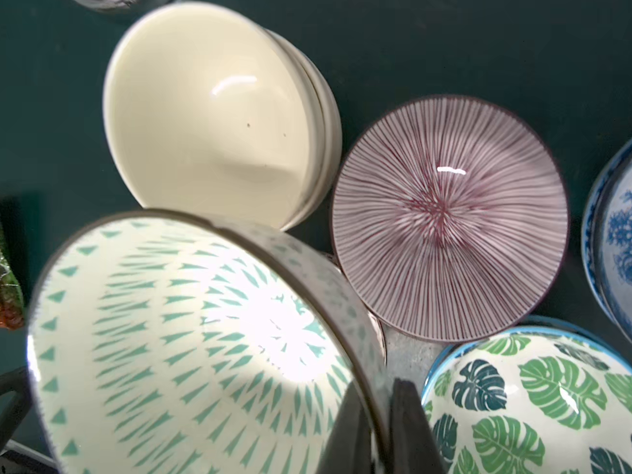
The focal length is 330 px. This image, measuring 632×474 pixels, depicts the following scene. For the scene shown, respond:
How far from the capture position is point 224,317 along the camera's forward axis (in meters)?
0.15

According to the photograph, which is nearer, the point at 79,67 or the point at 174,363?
the point at 174,363

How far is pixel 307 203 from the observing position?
18.7 cm

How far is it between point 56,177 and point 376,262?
347 millimetres

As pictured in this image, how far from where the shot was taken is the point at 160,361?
0.14 metres

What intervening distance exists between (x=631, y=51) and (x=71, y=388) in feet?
1.00

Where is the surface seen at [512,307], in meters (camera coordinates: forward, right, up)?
(0.156, 0.102, -0.034)

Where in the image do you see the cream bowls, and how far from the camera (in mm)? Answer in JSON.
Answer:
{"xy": [200, 107], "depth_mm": 212}

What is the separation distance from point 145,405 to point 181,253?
0.187 ft

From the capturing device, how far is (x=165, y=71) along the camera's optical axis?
0.19 metres

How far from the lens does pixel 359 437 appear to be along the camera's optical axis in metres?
0.07

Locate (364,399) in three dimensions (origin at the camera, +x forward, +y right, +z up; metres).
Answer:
(0.074, 0.012, -0.034)

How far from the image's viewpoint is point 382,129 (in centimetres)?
16.0

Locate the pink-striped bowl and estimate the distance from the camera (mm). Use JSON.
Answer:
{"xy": [448, 218], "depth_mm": 191}

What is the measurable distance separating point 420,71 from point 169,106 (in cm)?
15.8

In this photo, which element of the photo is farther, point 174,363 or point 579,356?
point 579,356

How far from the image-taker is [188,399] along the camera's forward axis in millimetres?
147

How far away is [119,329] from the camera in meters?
0.13

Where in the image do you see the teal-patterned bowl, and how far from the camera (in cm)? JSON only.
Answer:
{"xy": [180, 350], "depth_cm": 14.5}

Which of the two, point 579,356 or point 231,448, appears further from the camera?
point 579,356
